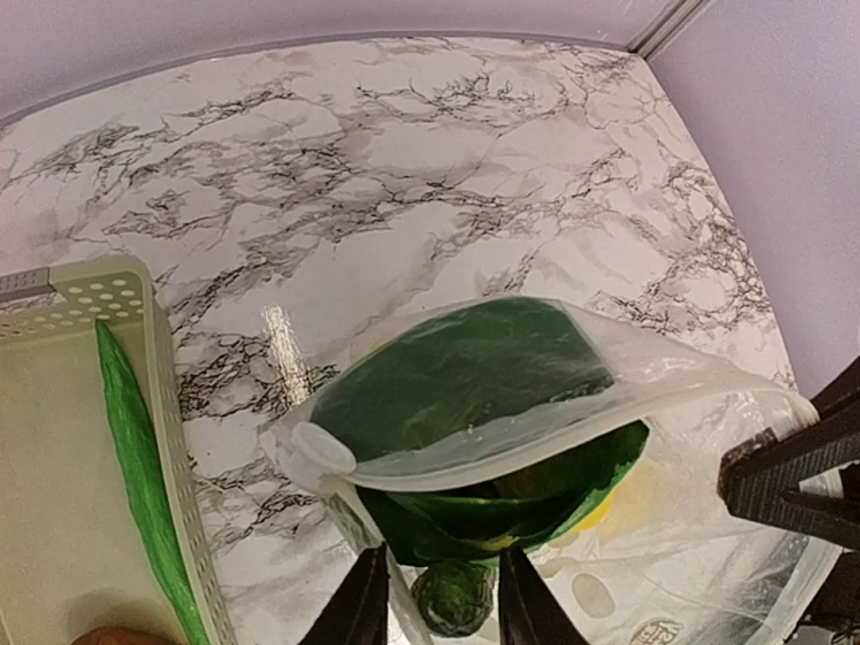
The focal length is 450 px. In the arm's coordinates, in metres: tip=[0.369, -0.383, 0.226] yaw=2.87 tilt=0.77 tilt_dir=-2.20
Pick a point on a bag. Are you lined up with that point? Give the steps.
Bag: pixel (544, 426)
Where the gripper would land if lowered vertically: (413, 547)
Error right in the picture ≈ 0.020 m
Error up in the picture ≈ 0.032 m
Picture right, in the arm's axes = (cos(yaw), sin(yaw)) = (cos(2.87), sin(2.87)) = (-0.963, 0.268)
Picture up, in the arm's axes = (-sin(yaw), cos(yaw)) = (-0.268, -0.963)
Move = error right × picture right + error up × picture up = 0.020 × (-0.963, 0.268) + 0.032 × (-0.268, -0.963) = (-0.028, -0.025) m
New position = tip + move = (0.369, -0.383) + (-0.028, -0.025) = (0.341, -0.408) m
Length of the move = √((-0.028)² + (-0.025)²) = 0.038 m
Lined up (within 0.02 m)? 0.038 ≥ 0.02, so no
